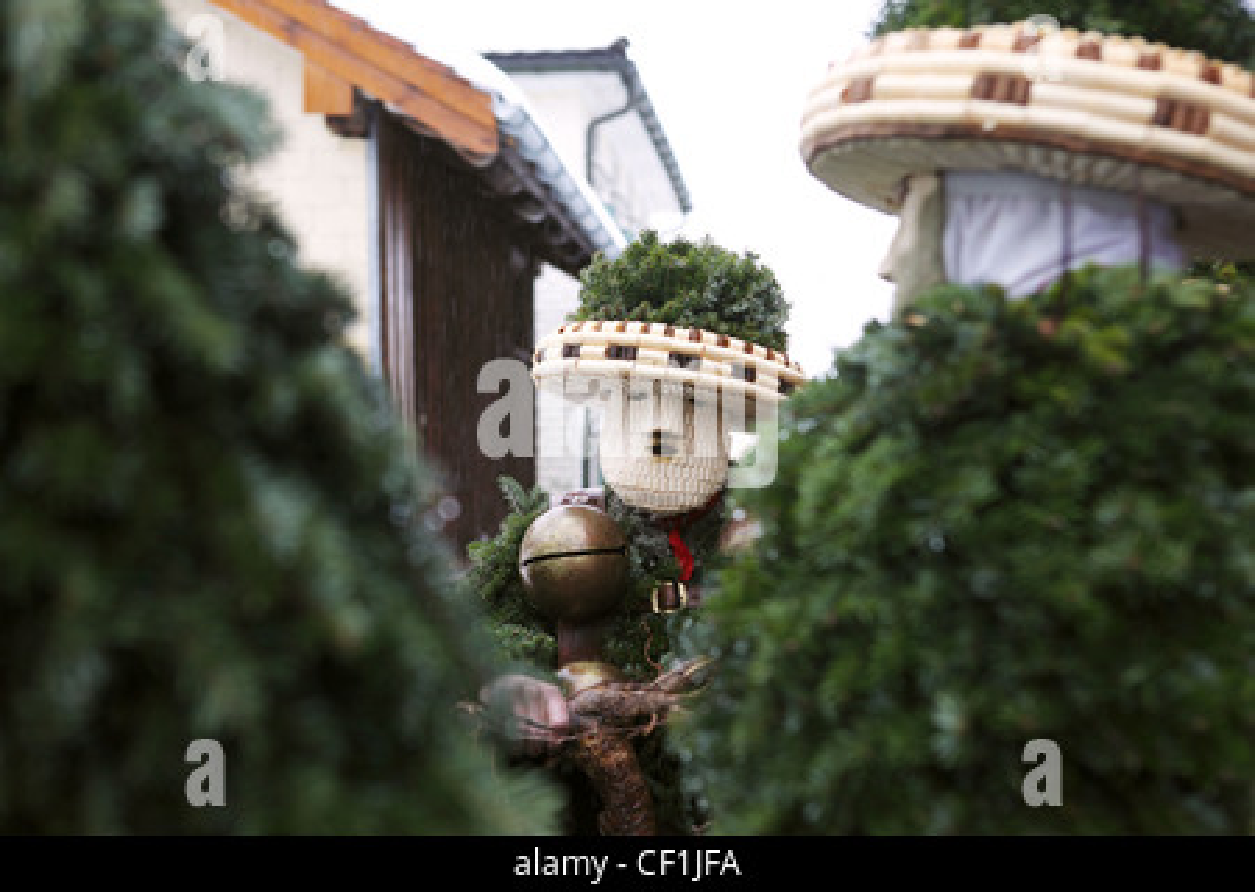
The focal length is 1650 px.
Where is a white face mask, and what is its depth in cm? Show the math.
Pixel: (665, 447)
Opposite edges: (623, 388), (709, 500)
Size in the image = √((709 - 623)² + (500 - 388)²) = 141 px
Actual size ≈ 25.3 cm
Depth = focal length · actual size / size in the image = 1650 · 25.3 / 141 = 296.1 cm
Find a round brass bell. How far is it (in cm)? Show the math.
Pixel: (575, 564)
Opposite edges: (564, 505), (584, 620)
Size in the image = √((584 - 564)² + (620 - 505)²) = 117 px
Actual size ≈ 20.5 cm
Depth = focal length · actual size / size in the image = 1650 · 20.5 / 117 = 289.1 cm
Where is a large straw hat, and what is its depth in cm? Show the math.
Pixel: (662, 360)
Opposite edges: (536, 352), (801, 372)
Size in the image = √((801 - 536)² + (372 - 352)²) = 266 px
Actual size ≈ 45.1 cm
Depth = focal length · actual size / size in the image = 1650 · 45.1 / 266 = 279.8 cm
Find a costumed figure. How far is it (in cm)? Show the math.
Pixel: (628, 553)
Opposite edges: (573, 832), (679, 241)
Size in the image = √((679 - 573)² + (832 - 241)²) = 600 px
Actual size ≈ 106.4 cm
Depth = focal length · actual size / size in the image = 1650 · 106.4 / 600 = 292.6 cm
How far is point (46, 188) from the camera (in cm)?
169.4
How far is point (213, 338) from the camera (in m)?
1.686
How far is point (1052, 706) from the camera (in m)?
1.886
